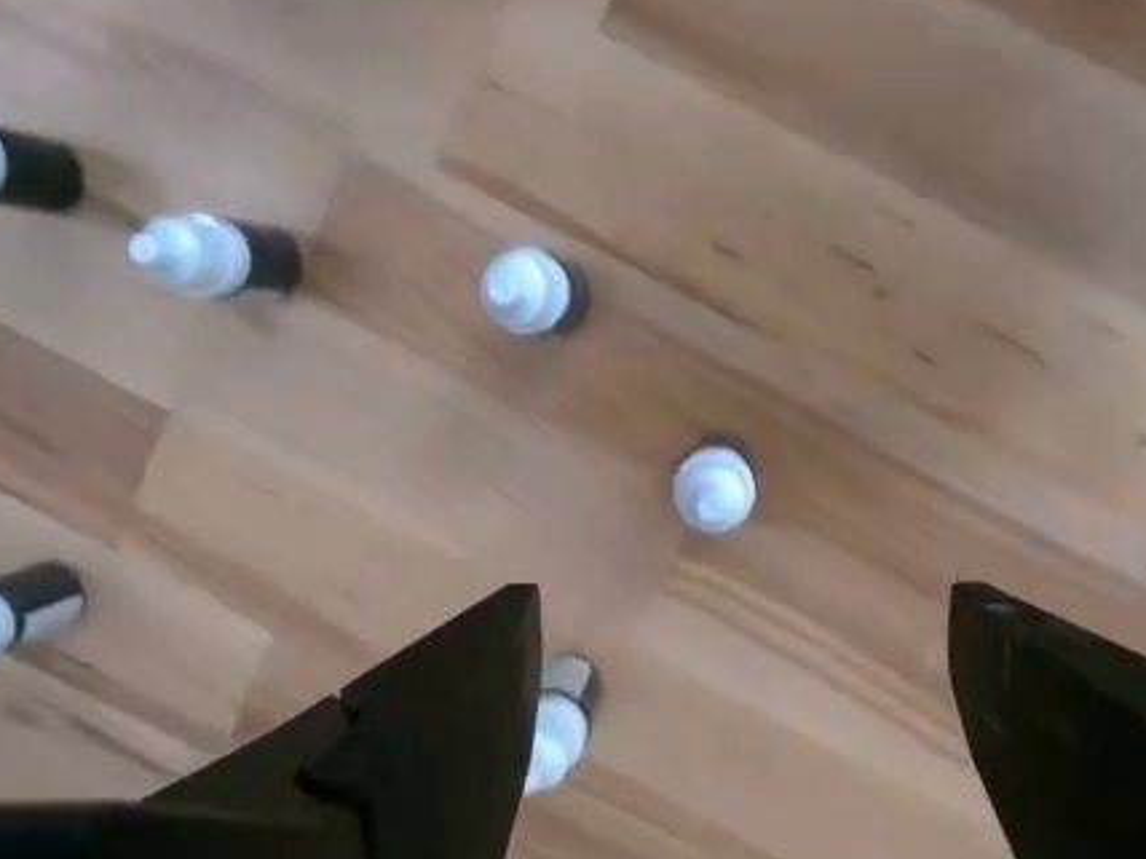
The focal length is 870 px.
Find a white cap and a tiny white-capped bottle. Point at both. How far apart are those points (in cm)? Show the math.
White cap: pixel (716, 474), depth ≈ 18.2 cm
Tiny white-capped bottle: pixel (215, 255), depth ≈ 18.6 cm
Gap across the image ≈ 11.8 cm
Depth gap = 18.6 − 18.2 = 0.4 cm
Total distance = √(gap across the image² + depth gap²) = √(11.8² + 0.4²) = 11.8 cm
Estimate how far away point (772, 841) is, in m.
0.23
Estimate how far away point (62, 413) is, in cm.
23.0
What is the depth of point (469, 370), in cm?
21.7
